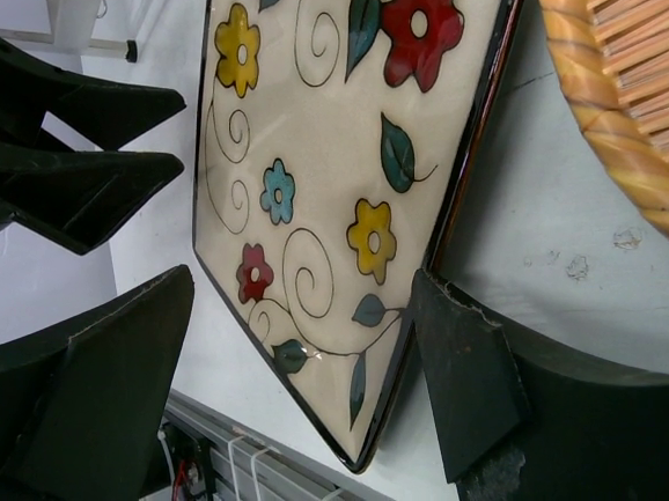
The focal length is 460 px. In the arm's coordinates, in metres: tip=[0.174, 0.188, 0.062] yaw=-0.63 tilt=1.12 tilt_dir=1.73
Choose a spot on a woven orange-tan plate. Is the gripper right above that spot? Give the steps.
Woven orange-tan plate: pixel (616, 2)
Going straight down, the gripper lands at: (390, 263)
Offset right in the picture ≈ 0.072 m
Offset up in the picture ≈ 0.075 m
Picture right, in the arm's axes = (cos(yaw), sin(yaw)) = (cos(-0.63), sin(-0.63)) = (0.808, -0.589)
Picture up, in the arm's axes = (-sin(yaw), cos(yaw)) = (0.589, 0.808)
Move = offset right × picture right + offset up × picture up = 0.072 × (0.808, -0.589) + 0.075 × (0.589, 0.808) = (0.102, 0.018) m
Goal = tip + move = (0.174, 0.188) + (0.102, 0.018) = (0.276, 0.206) m
Distance to move = √(0.102² + 0.018²) = 0.104 m
Lined up (within 0.02 m)? 0.104 ≥ 0.02, so no
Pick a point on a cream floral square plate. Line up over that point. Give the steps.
Cream floral square plate: pixel (353, 58)
Going straight down, the gripper lands at: (390, 263)
Offset right in the picture ≈ -0.029 m
Offset up in the picture ≈ 0.077 m
Picture right, in the arm's axes = (cos(yaw), sin(yaw)) = (cos(-0.63), sin(-0.63)) = (0.808, -0.589)
Picture up, in the arm's axes = (-sin(yaw), cos(yaw)) = (0.589, 0.808)
Move = offset right × picture right + offset up × picture up = -0.029 × (0.808, -0.589) + 0.077 × (0.589, 0.808) = (0.022, 0.079) m
Goal = tip + move = (0.174, 0.188) + (0.022, 0.079) = (0.196, 0.267) m
Distance to move = √(0.022² + 0.079²) = 0.082 m
Already lined up (within 0.02 m)? 0.082 ≥ 0.02, so no
